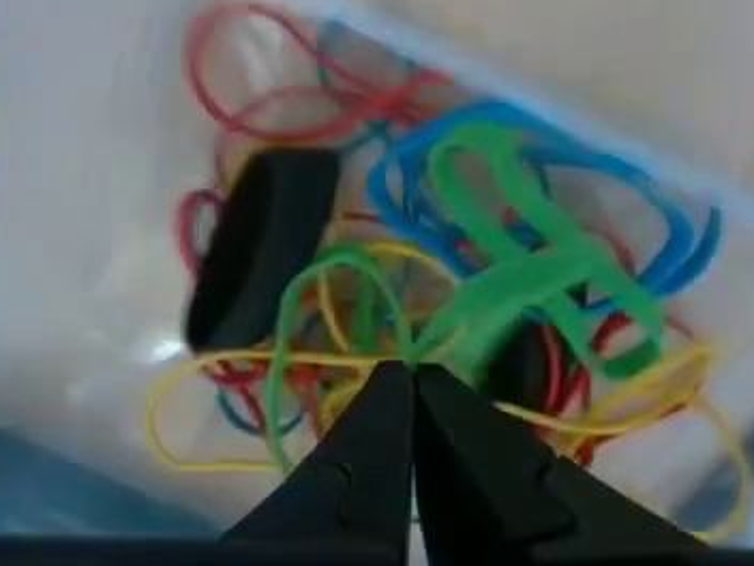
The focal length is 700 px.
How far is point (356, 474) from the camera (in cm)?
6.9
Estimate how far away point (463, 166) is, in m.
0.16
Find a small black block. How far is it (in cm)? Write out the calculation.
Position in the image: (258, 245)
Edges: (215, 350), (305, 146)
Span in pixels = √((305 - 215)² + (350 - 146)²) = 223 px
Actual span ≈ 5.7 cm
Distance = focal length · actual span / span in pixels = 700 · 5.7 / 223 = 17.9 cm
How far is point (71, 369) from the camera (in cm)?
22.3
